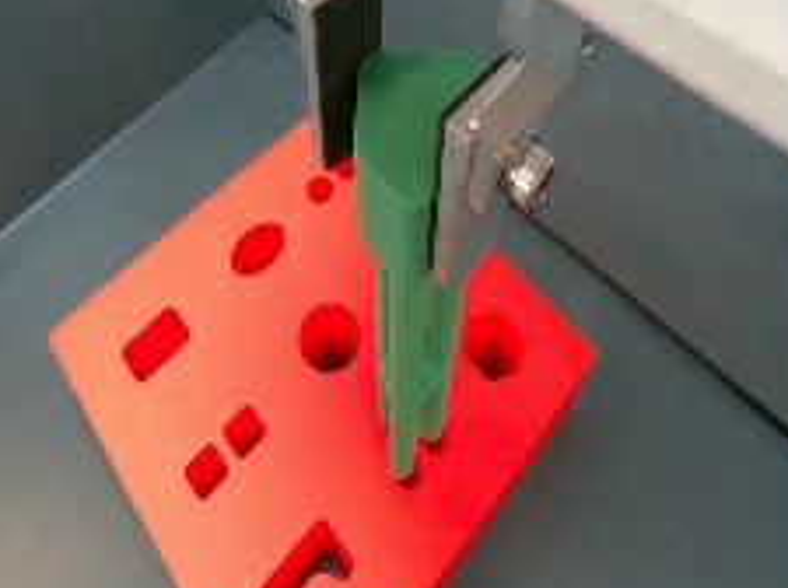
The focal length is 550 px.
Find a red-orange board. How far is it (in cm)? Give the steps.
Position in the image: (229, 372)
Opposite edges: (96, 295), (461, 555)
Span in pixels = √((461 - 96)² + (555 - 295)²) = 448 px
Physical span ≈ 23.9 cm
Distance = focal length × physical span / span in pixels = 550 × 23.9 / 448 = 29.3 cm
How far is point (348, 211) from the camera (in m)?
0.36
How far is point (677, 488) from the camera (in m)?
0.33
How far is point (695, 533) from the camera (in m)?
0.32
